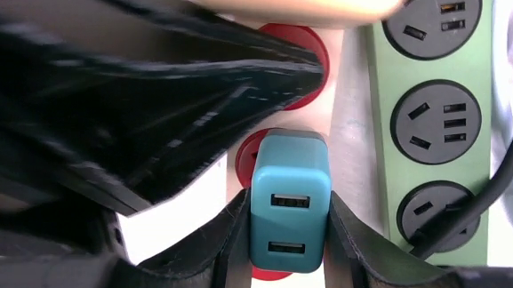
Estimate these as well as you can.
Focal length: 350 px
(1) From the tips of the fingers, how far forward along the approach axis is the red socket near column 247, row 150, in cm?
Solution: 2.1
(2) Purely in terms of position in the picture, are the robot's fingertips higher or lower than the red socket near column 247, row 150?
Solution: lower
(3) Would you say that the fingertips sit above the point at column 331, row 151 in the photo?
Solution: no
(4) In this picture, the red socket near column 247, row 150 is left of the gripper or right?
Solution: left
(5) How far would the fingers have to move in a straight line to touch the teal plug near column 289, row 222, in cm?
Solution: 2.9
